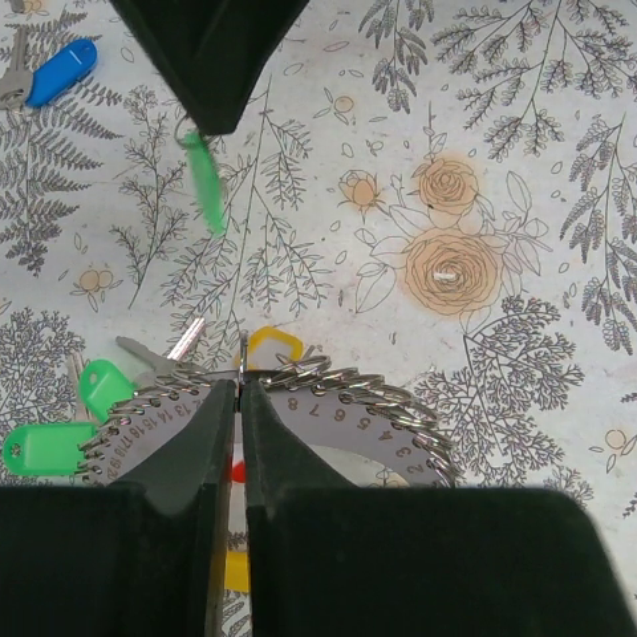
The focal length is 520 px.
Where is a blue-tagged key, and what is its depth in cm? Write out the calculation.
Position in the image: (76, 59)
Edges: (30, 95), (94, 46)
Apparent size = √((94 − 30)² + (95 − 46)²) = 81 px
Physical size ≈ 4.3 cm
Distance from the camera = focal length × physical size / apparent size = 520 × 4.3 / 81 = 27.6 cm
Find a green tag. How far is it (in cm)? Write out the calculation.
Position in the image: (37, 450)
Edges: (48, 423), (51, 474)
Apparent size = √((51 − 48)² + (474 − 423)²) = 51 px
Physical size ≈ 2.1 cm
Distance from the camera = focal length × physical size / apparent size = 520 × 2.1 / 51 = 21.4 cm
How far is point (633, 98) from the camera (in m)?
0.232
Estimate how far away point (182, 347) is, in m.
0.229
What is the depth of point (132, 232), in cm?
24.9
